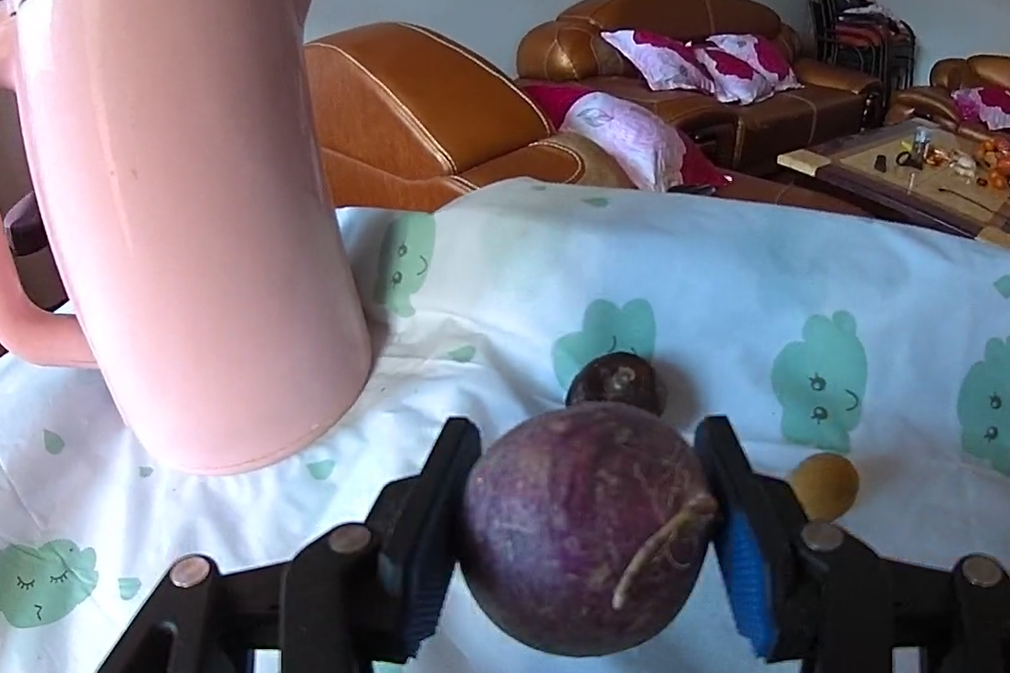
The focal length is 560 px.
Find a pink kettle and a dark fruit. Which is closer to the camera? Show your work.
Pink kettle: at (183, 232), depth ≈ 15.6 cm
Dark fruit: at (616, 383), depth ≈ 21.9 cm
Depths: 15.6 < 21.9
Closer to the camera: pink kettle
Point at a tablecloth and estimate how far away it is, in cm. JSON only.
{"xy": [877, 305], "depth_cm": 22.9}
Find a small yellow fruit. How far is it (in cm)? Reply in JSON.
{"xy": [824, 485], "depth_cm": 17.5}
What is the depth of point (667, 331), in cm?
24.6
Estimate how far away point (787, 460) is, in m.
0.21
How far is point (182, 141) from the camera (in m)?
0.14
